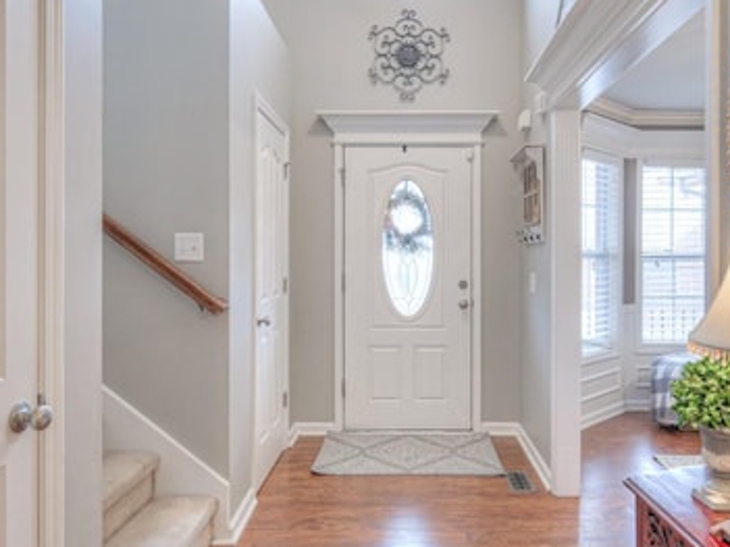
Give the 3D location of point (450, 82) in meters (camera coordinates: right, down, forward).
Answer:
(0.61, -1.35, 4.15)

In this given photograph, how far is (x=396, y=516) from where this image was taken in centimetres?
288

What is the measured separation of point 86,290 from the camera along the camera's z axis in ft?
5.15

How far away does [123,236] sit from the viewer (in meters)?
2.62

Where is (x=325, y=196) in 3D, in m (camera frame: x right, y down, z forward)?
(-0.27, -0.55, 4.24)

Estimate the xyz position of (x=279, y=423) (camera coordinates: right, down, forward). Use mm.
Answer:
(-517, 929, 3798)

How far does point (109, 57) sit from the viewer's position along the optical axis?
8.73 ft

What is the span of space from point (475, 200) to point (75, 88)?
306cm

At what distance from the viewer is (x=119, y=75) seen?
2.69 meters

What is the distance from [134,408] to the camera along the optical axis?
2.72 metres

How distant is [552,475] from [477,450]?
741 mm

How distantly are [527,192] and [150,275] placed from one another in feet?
7.25

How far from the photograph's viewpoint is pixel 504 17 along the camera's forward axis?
13.5ft

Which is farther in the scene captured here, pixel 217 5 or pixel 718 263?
pixel 217 5

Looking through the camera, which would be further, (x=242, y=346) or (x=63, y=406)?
(x=242, y=346)

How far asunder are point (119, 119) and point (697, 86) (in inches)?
146

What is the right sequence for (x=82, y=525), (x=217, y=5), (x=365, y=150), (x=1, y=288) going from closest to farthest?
(x=1, y=288) < (x=82, y=525) < (x=217, y=5) < (x=365, y=150)

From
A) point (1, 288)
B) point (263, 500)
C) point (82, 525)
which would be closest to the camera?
point (1, 288)

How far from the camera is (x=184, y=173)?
8.79 ft

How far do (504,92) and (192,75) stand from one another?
7.59 ft

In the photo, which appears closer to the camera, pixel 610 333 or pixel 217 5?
pixel 217 5

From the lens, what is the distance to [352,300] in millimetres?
4266

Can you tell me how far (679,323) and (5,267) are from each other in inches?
195
